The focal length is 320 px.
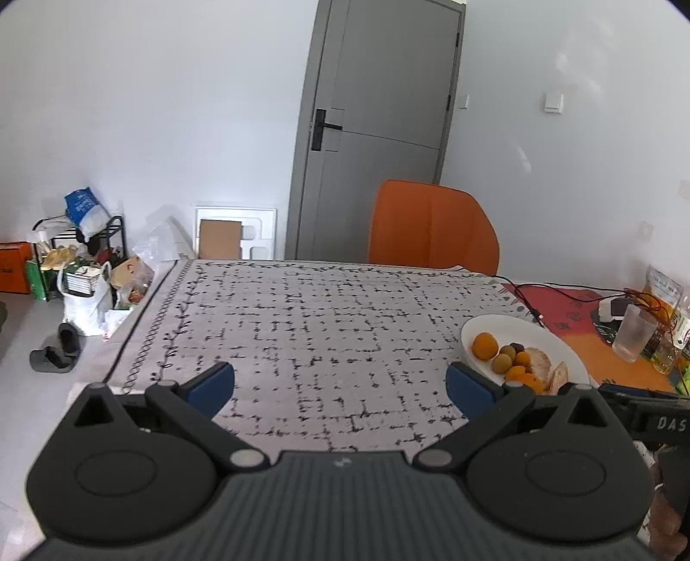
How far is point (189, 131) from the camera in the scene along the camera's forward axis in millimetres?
1435

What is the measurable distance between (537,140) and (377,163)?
0.922 metres

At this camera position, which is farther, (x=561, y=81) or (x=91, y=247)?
(x=91, y=247)

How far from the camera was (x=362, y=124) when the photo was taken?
161.0 cm

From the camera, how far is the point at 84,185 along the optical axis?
1.383 meters

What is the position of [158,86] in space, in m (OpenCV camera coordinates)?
(-0.993, -1.088, 1.268)

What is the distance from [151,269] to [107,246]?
30.7 cm

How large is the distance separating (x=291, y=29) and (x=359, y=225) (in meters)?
1.222

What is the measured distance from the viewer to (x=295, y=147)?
5.238 ft

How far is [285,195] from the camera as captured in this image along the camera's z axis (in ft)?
5.628

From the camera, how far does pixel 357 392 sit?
336 mm

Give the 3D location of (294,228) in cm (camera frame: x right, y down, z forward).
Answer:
(-27.7, -34.6, 180.6)

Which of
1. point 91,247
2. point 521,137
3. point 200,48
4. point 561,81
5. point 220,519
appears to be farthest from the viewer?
point 91,247

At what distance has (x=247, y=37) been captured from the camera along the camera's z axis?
125.3 cm

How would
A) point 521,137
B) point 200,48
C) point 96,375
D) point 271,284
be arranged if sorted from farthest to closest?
point 200,48
point 521,137
point 271,284
point 96,375

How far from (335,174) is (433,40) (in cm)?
105.6

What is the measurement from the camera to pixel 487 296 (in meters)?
0.602

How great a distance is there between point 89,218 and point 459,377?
189.1 centimetres

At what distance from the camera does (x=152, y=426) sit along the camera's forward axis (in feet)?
0.262

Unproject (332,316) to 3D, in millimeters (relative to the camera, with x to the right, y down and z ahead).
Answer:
(-15, 39, 459)

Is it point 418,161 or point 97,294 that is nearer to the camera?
point 97,294

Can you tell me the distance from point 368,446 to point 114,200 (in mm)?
1937

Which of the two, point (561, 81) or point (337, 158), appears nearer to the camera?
point (561, 81)
